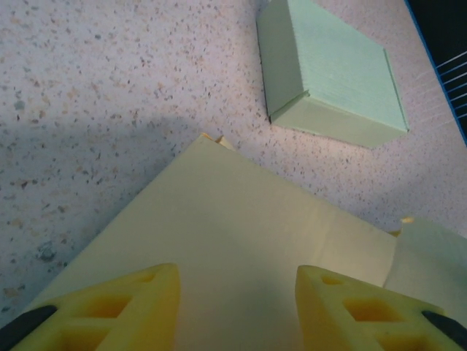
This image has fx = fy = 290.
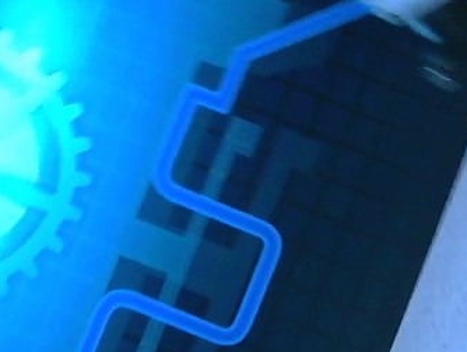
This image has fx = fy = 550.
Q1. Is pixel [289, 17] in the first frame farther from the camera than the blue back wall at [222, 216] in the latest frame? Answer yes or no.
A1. No.

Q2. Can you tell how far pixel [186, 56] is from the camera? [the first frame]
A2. 8.0 inches.

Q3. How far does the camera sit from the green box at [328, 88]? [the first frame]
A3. 8.7 inches.

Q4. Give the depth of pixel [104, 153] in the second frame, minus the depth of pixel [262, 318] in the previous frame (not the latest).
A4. 17.4 inches.

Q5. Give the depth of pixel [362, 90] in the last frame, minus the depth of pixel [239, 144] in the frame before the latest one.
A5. 14.3 inches.

